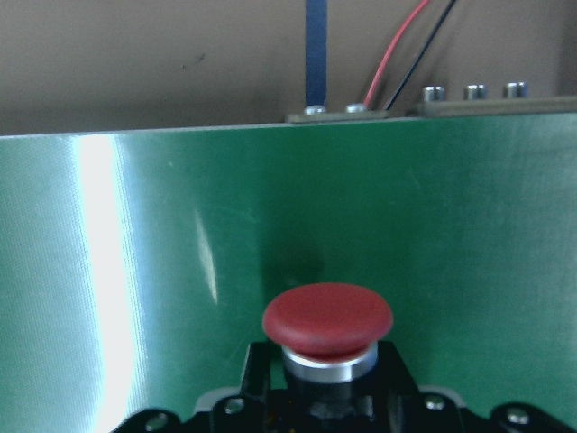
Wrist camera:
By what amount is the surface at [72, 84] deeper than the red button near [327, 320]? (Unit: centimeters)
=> It's 8 cm farther away.
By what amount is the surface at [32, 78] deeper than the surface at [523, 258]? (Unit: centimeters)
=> It's 5 cm farther away.
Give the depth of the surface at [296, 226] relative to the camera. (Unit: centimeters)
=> Roughly 15 cm.
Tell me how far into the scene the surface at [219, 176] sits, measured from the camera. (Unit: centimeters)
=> Approximately 15 cm.
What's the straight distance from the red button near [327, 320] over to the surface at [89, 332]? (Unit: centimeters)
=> Around 9 cm.
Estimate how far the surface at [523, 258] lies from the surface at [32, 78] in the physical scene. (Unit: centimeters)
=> Looks like 23 cm.
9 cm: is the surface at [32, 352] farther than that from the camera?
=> Yes.
